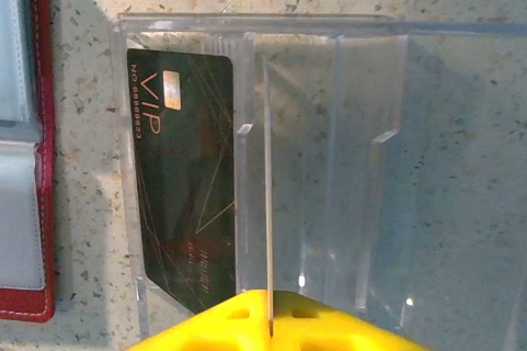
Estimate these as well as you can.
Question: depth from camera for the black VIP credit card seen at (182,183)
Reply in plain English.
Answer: Close to 127 mm.

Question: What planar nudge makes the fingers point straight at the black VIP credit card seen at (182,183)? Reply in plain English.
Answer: Shift it 26 mm to the left and 8 mm up.

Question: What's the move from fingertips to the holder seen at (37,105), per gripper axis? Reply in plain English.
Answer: Move the gripper 82 mm to the left, 21 mm up and 74 mm forward.

